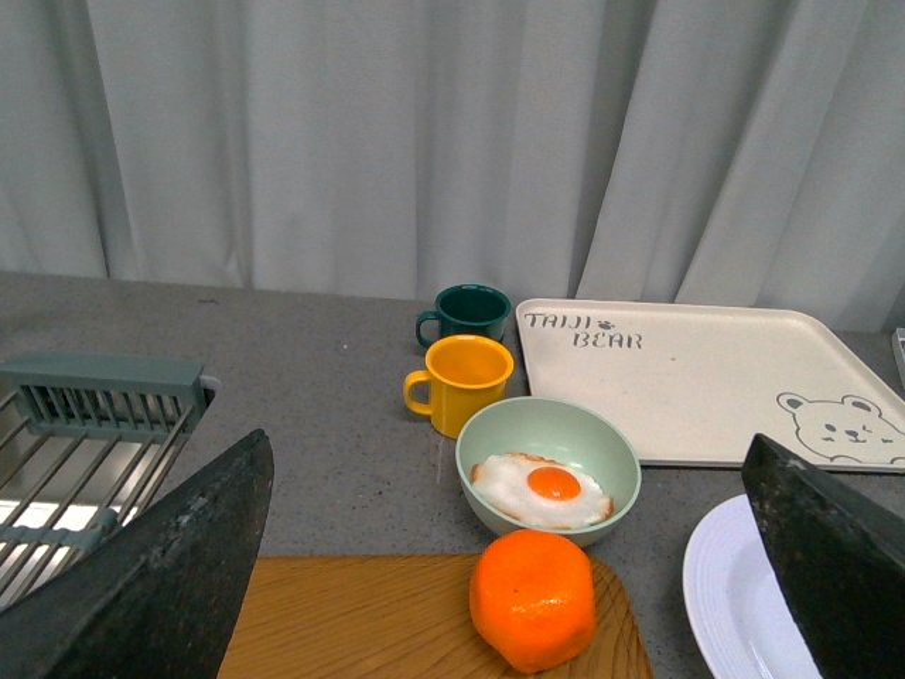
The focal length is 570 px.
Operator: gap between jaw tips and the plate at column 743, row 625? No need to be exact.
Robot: About 13 inches.
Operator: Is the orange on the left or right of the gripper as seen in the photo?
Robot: Right.
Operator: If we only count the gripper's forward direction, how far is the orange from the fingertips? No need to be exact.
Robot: About 5 inches.
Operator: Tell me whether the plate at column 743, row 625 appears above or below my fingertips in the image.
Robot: Below.
